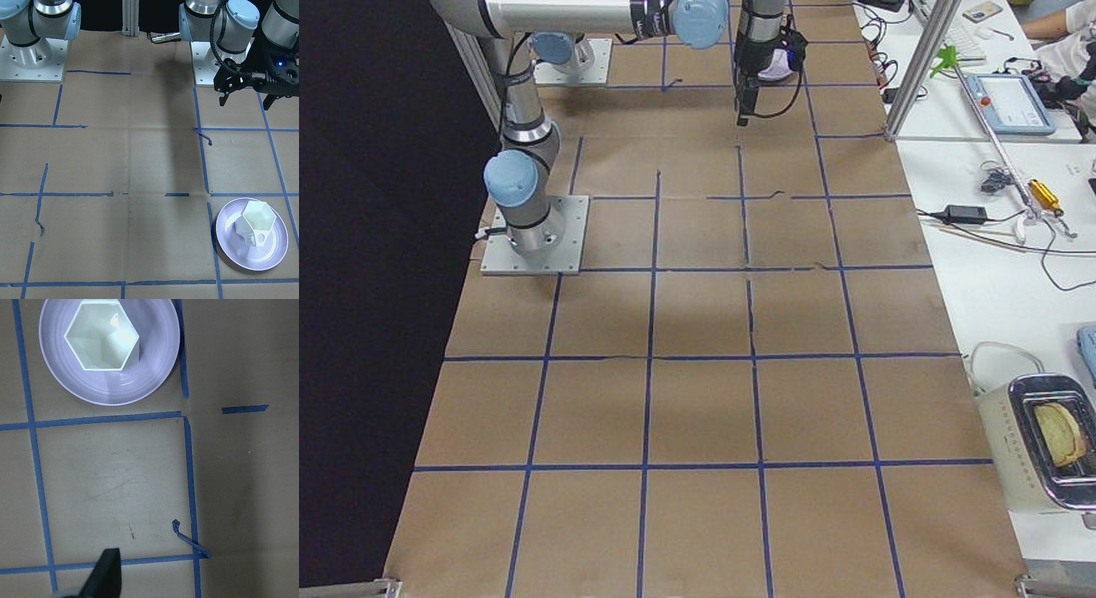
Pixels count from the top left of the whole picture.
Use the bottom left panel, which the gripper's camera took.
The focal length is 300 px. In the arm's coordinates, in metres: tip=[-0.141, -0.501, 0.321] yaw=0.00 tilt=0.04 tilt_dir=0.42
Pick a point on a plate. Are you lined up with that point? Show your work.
Plate: pixel (152, 368)
Going straight down, the gripper lands at: (192, 457)
Offset right in the picture ≈ -0.059 m
Offset up in the picture ≈ 0.140 m
Picture right, in the arm's axes = (cos(yaw), sin(yaw)) = (cos(0.00), sin(0.00)) = (1.000, 0.000)
Picture up, in the arm's axes = (-sin(yaw), cos(yaw)) = (0.000, 1.000)
Move = offset right × picture right + offset up × picture up = -0.059 × (1.000, 0.000) + 0.140 × (0.000, 1.000) = (-0.059, 0.140) m
Goal = tip + move = (-0.141, -0.501) + (-0.059, 0.140) = (-0.200, -0.361) m
Length of the move = √((-0.059)² + 0.140²) = 0.152 m
Lined up (within 0.02 m)? 0.152 ≥ 0.02, so no
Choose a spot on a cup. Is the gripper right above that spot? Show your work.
Cup: pixel (102, 336)
Going straight down, the gripper lands at: (192, 457)
Offset right in the picture ≈ -0.129 m
Offset up in the picture ≈ 0.188 m
Picture right, in the arm's axes = (cos(yaw), sin(yaw)) = (cos(0.00), sin(0.00)) = (1.000, 0.000)
Picture up, in the arm's axes = (-sin(yaw), cos(yaw)) = (0.000, 1.000)
Move = offset right × picture right + offset up × picture up = -0.129 × (1.000, 0.000) + 0.188 × (0.000, 1.000) = (-0.129, 0.188) m
Goal = tip + move = (-0.141, -0.501) + (-0.129, 0.188) = (-0.270, -0.313) m
Length of the move = √((-0.129)² + 0.188²) = 0.228 m
Lined up (within 0.02 m)? 0.228 ≥ 0.02, so no
